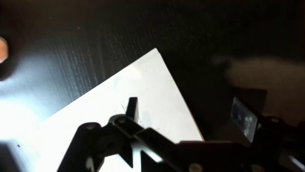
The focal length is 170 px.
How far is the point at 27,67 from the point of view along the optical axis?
0.26 metres

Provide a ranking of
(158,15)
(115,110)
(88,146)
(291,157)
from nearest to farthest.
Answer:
(88,146) < (291,157) < (158,15) < (115,110)

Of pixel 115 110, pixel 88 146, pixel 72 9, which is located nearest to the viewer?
pixel 88 146

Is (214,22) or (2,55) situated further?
(2,55)

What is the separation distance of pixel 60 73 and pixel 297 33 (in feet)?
0.87

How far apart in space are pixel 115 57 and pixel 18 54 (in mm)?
158

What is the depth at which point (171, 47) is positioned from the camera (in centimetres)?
18.1

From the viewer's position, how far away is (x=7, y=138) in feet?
1.10

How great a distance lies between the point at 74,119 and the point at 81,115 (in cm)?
1.7

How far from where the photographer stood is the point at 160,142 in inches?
3.45

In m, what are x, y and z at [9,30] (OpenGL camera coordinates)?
(-0.200, 0.077, -0.243)

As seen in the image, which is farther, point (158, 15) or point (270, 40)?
point (158, 15)

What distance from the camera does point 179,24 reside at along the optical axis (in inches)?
6.73

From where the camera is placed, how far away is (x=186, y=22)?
0.552 ft

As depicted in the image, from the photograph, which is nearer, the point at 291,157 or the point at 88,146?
the point at 88,146

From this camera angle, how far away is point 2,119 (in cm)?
32.0

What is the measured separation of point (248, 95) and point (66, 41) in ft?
0.71

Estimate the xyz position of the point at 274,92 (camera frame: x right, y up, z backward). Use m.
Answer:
(0.114, -0.006, -0.165)

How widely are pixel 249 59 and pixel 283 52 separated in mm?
27

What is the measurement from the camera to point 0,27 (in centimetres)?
24.5

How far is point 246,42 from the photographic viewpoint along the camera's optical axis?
15.8 cm

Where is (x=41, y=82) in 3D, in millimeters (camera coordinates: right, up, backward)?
(-166, 5, -260)

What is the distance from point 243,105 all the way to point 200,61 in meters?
0.06
